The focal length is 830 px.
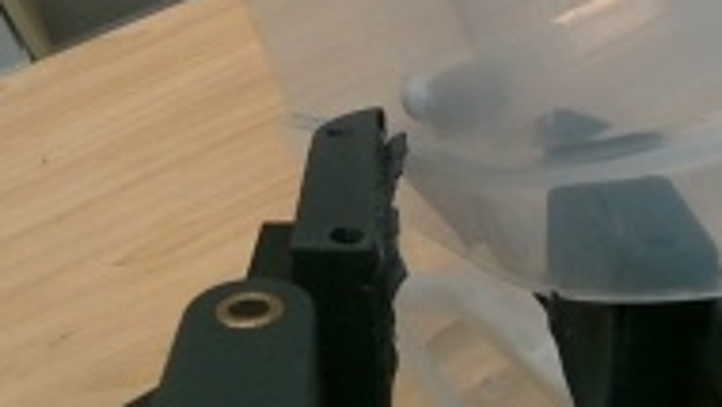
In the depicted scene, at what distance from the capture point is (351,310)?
0.080m

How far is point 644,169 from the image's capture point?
0.076 m

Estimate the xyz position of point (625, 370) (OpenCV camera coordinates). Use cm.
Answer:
(2.6, 1.6, 8.2)

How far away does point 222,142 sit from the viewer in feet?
1.313

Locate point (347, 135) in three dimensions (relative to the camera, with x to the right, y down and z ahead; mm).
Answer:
(-2, -10, 113)

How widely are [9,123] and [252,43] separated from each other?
0.447 feet

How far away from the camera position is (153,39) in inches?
18.53

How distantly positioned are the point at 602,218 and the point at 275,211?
0.290m

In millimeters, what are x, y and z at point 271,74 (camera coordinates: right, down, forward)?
(-46, -68, 429)

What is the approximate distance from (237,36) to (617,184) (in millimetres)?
404

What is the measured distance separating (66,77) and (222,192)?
14.8 cm

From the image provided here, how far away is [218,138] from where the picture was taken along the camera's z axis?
402 mm

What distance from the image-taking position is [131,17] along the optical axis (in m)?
1.624

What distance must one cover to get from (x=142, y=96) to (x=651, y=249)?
392 millimetres

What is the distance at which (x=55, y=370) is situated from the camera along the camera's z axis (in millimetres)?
330

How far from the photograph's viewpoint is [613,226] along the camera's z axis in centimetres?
7.8

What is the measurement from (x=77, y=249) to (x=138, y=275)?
0.123 ft

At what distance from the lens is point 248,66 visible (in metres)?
0.437
